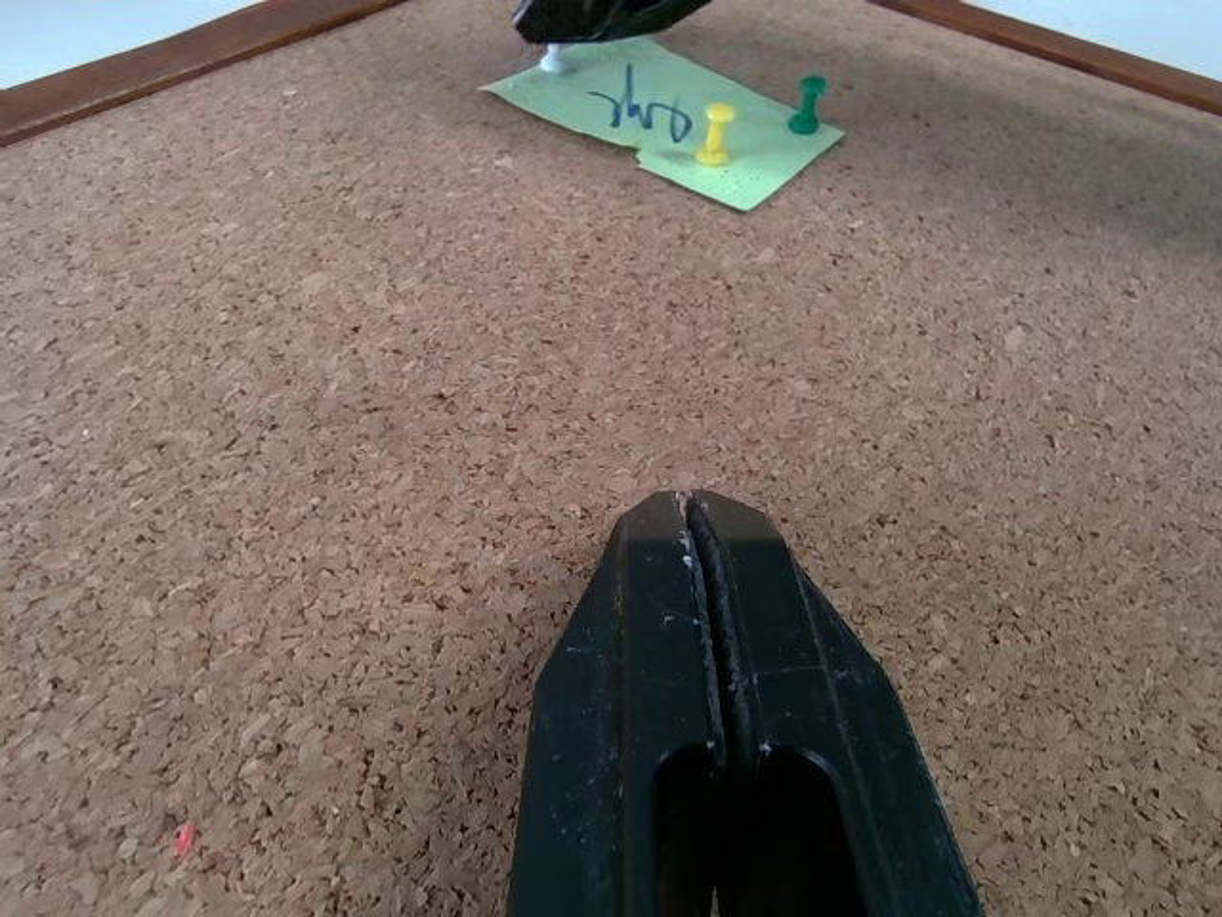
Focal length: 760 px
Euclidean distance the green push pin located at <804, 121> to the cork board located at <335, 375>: 5.2 inches
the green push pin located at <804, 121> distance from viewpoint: 7.3 inches
